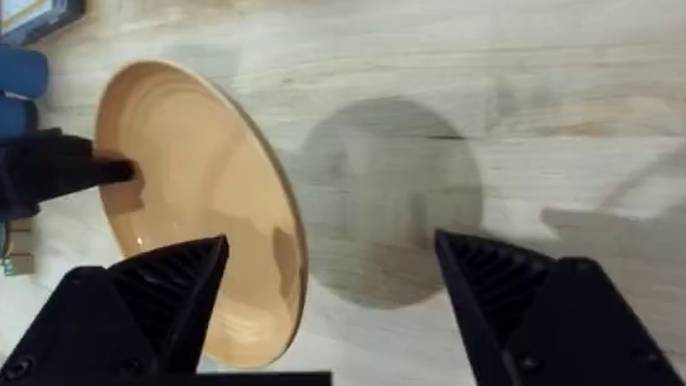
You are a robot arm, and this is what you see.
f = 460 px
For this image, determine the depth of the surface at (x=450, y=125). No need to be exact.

approximately 14 inches

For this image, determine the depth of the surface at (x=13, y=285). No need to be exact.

approximately 30 inches

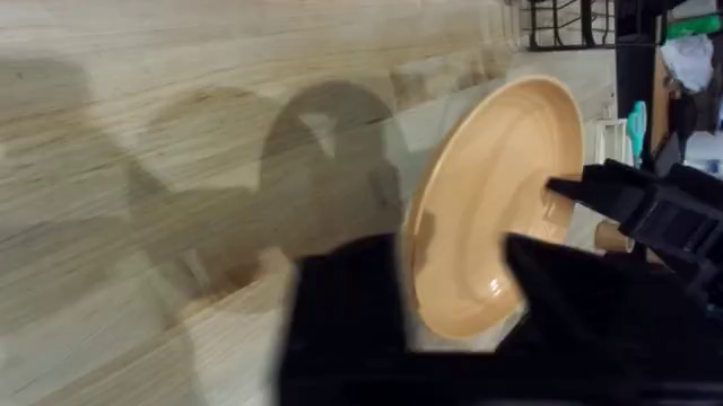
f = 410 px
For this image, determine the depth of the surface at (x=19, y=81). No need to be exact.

approximately 9 inches

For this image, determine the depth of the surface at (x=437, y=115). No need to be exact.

approximately 19 inches

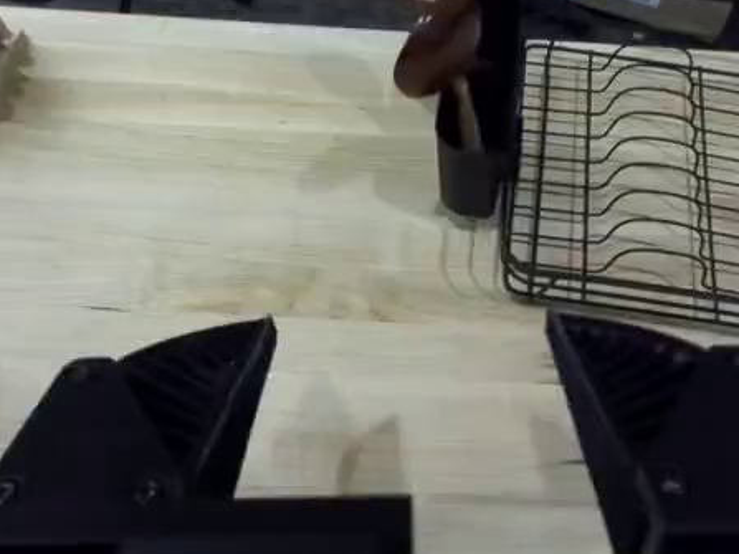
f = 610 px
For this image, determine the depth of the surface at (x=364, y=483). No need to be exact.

approximately 18 inches

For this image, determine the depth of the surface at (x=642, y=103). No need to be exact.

approximately 23 inches

